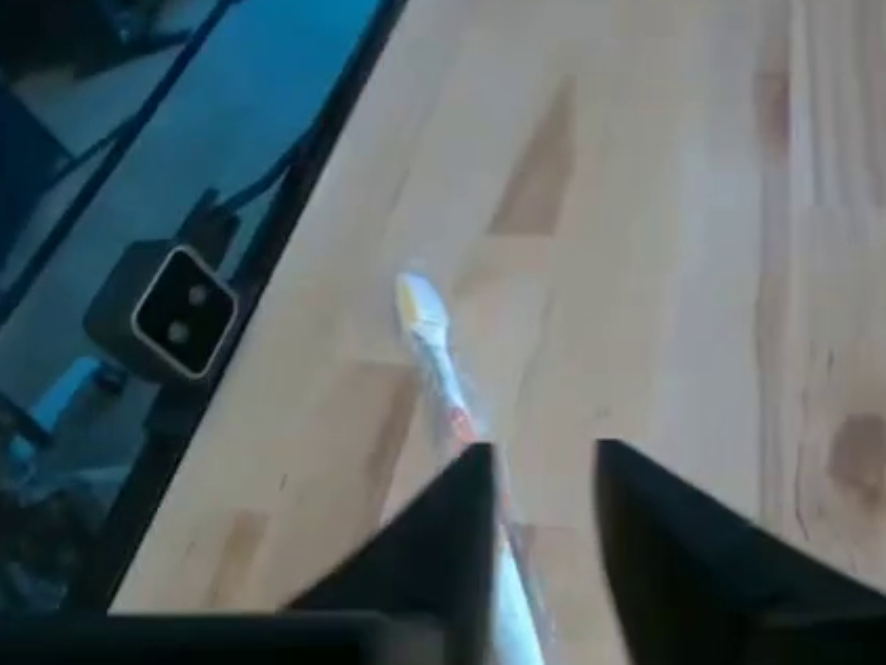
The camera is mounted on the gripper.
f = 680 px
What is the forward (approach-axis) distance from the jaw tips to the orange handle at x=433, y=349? about 161 millimeters
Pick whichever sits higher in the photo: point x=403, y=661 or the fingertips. the fingertips
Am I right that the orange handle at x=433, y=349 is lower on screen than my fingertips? no
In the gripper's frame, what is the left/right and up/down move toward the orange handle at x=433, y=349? 34 millimeters left, then 41 millimeters down
